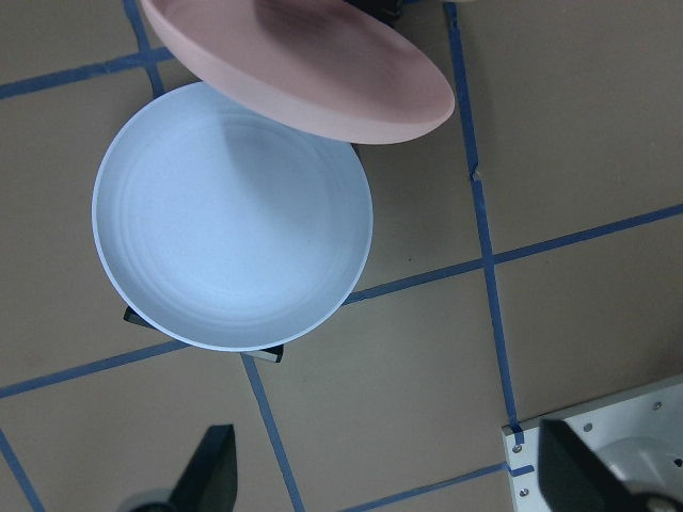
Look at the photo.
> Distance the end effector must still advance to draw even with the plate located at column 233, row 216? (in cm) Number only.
25.1
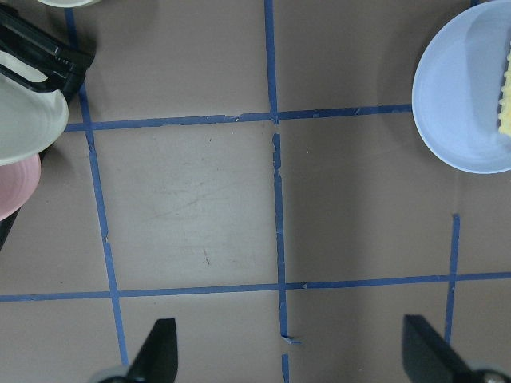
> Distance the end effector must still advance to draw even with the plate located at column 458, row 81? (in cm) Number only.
31.7
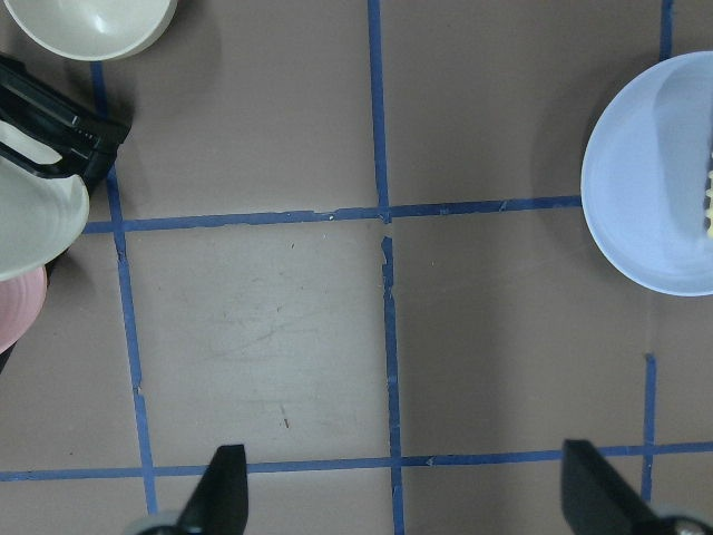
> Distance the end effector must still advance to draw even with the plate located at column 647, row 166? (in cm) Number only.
30.4
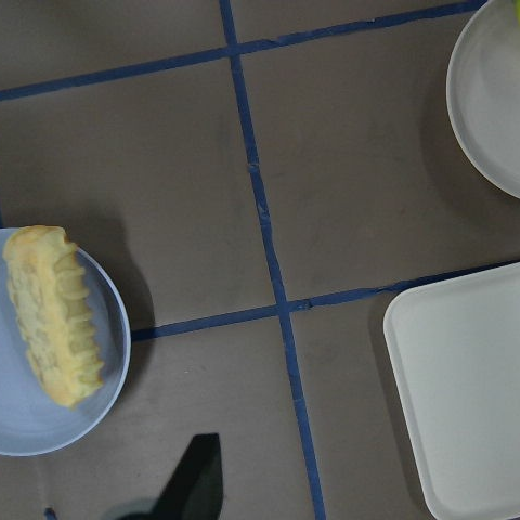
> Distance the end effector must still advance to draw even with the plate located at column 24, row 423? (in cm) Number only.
28.7
